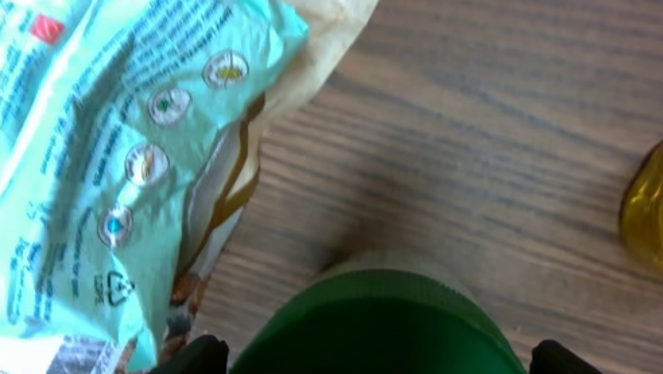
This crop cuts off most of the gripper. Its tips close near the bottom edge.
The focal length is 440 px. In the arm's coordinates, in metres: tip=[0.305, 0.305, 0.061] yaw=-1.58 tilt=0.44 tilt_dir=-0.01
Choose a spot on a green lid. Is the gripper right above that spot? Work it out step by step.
Green lid: at (379, 365)
Where the gripper would land: (387, 361)
Offset right in the image ≈ -0.001 m
Offset up in the image ≈ 0.007 m
Image right, in the arm's axes = (cos(yaw), sin(yaw)) = (cos(-1.58), sin(-1.58)) = (-0.009, -1.000)
Image up, in the arm's axes = (-sin(yaw), cos(yaw)) = (1.000, -0.009)
Move = offset right * image right + offset up * image up = -0.001 * (-0.009, -1.000) + 0.007 * (1.000, -0.009) = (0.007, 0.001) m
New position = tip + move = (0.305, 0.305) + (0.007, 0.001) = (0.312, 0.306) m
Length of the move = sqrt(0.007^2 + 0.001^2) = 0.007 m
Lined up (within 0.02 m)? 0.007 < 0.02, so yes
